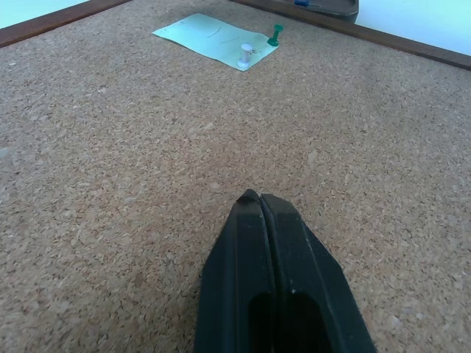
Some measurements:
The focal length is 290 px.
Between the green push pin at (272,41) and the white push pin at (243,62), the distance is 3.5 cm.
